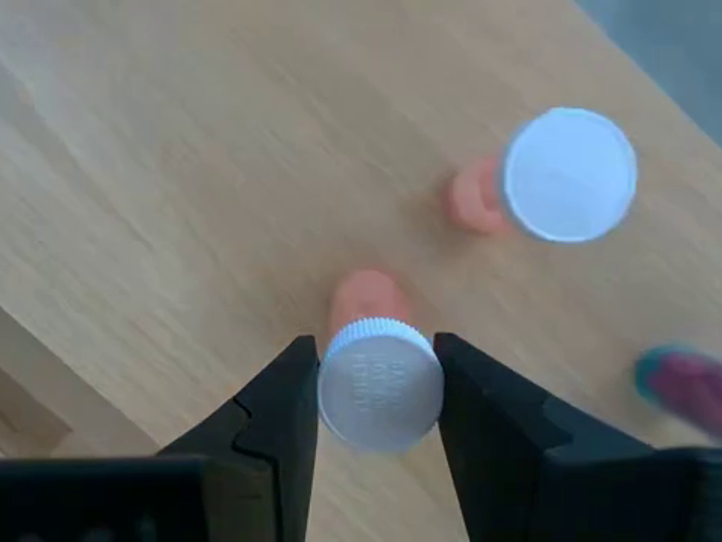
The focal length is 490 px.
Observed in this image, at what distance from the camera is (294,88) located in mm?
150

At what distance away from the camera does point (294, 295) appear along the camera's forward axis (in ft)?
0.52

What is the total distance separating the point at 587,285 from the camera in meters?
0.16

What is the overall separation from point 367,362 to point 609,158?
0.06 meters

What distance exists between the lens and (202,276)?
155 mm

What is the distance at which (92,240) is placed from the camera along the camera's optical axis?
152mm

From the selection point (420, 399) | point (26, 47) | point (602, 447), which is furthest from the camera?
point (26, 47)

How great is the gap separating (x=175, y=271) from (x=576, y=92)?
13.9cm

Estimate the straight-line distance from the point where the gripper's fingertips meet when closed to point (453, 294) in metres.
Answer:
0.06

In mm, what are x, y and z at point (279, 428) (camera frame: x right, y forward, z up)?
(-11, 65, -21)

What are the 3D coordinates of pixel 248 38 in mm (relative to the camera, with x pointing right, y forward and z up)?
(-35, 148, 72)

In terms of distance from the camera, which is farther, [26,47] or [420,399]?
[26,47]

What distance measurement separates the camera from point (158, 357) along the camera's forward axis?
157 mm

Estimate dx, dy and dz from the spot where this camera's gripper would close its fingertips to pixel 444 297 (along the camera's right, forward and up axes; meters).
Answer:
(0.023, 0.050, 0.010)

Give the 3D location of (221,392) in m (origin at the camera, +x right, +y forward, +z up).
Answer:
(-0.046, 0.159, -0.040)

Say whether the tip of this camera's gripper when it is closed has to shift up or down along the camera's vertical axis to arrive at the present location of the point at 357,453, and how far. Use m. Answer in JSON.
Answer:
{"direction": "down", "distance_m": 0.042}

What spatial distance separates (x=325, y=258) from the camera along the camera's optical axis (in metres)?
0.16

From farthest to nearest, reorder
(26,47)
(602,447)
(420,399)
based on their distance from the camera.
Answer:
(26,47) > (420,399) > (602,447)

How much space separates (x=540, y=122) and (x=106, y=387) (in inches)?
5.90

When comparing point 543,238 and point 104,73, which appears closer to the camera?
point 543,238

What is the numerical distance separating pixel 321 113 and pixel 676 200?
0.12 m

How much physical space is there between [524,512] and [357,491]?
0.358ft

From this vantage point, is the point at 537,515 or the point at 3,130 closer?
the point at 537,515

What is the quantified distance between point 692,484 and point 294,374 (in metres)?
0.06

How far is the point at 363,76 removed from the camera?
0.15 meters

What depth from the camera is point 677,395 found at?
0.500 ft

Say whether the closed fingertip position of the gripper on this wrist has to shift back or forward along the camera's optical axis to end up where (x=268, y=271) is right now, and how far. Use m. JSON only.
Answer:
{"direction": "forward", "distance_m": 0.046}
